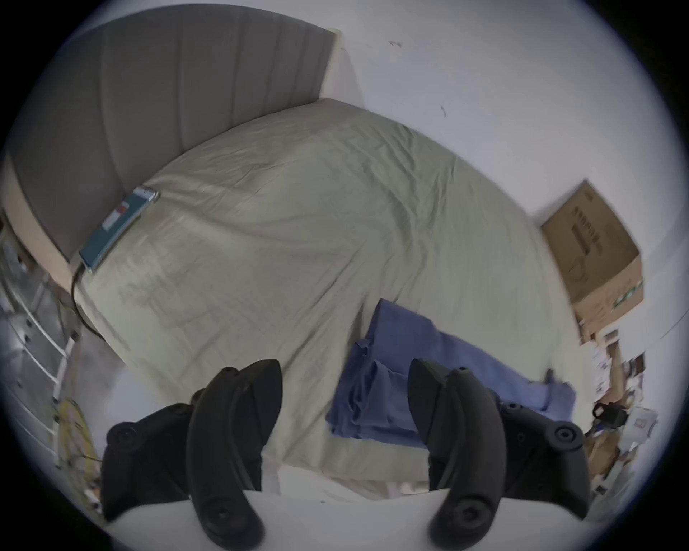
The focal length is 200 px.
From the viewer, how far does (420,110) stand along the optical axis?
722mm

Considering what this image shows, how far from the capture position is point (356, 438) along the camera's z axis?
0.161 m

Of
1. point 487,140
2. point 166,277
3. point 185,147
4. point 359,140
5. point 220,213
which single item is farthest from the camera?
point 487,140

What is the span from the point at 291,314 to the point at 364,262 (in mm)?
121

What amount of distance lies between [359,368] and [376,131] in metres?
0.737

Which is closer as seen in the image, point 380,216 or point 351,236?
point 351,236

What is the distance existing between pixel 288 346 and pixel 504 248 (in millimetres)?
593

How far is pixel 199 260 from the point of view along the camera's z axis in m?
0.205

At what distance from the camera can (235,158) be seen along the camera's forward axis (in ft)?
1.062

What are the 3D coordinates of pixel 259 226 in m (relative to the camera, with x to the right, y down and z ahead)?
(-0.115, -0.067, 0.255)

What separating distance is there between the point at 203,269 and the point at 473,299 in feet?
1.340

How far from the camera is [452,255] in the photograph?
0.349m

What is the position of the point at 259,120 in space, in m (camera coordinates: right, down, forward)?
(-0.252, -0.461, 0.453)

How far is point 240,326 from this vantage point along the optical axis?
18.7 centimetres

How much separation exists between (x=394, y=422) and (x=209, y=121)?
637 millimetres

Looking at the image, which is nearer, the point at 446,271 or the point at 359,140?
the point at 446,271

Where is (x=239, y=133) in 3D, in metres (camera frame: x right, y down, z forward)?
(-0.263, -0.356, 0.383)

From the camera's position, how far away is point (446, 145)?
2.684 ft

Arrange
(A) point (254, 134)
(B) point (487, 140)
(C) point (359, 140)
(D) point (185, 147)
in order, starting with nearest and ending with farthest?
(D) point (185, 147)
(A) point (254, 134)
(C) point (359, 140)
(B) point (487, 140)

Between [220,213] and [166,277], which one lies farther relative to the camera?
[220,213]

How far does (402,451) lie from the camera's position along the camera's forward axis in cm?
16.4

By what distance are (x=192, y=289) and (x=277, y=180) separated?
0.226m

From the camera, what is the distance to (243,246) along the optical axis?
0.765 feet
